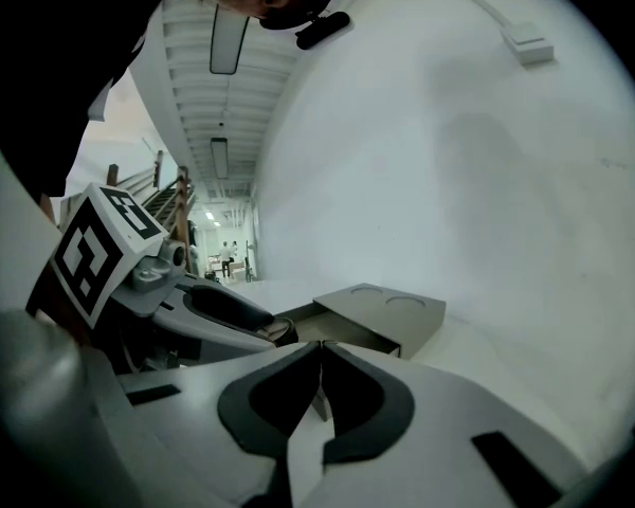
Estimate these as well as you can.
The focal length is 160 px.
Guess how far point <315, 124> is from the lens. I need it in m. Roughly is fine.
Point <315, 124> sits about 0.81m away.

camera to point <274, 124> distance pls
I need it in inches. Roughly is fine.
Its depth is about 71in.

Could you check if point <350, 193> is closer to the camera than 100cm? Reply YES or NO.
YES

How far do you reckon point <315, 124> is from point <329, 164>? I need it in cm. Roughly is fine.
Estimated: 36cm.

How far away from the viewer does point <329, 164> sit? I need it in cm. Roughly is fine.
Point <329, 164> sits about 72cm away.

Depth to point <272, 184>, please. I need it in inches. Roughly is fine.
71in, roughly.

